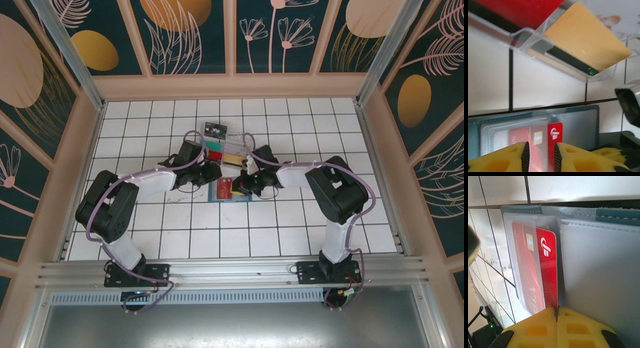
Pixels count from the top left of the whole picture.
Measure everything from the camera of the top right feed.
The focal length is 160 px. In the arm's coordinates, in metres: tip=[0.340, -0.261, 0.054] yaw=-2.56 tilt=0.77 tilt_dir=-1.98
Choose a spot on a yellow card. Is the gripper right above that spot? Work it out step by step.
Yellow card: pixel (584, 37)
Where the gripper would land: (514, 135)
Error right in the picture: about 0.044 m
Error up in the picture: about 0.075 m
Picture right, in the arm's axes = (cos(yaw), sin(yaw)) = (cos(-2.56), sin(-2.56)) = (-0.836, -0.549)
Picture up, in the arm's axes = (-sin(yaw), cos(yaw)) = (0.549, -0.836)
Move = error right * picture right + error up * picture up = 0.044 * (-0.836, -0.549) + 0.075 * (0.549, -0.836) = (0.004, -0.087) m
New position = tip + move = (0.340, -0.261) + (0.004, -0.087) = (0.344, -0.348) m
Length of the move = sqrt(0.004^2 + (-0.087)^2) = 0.087 m
Lined up (within 0.02 m)? 0.087 >= 0.02, so no
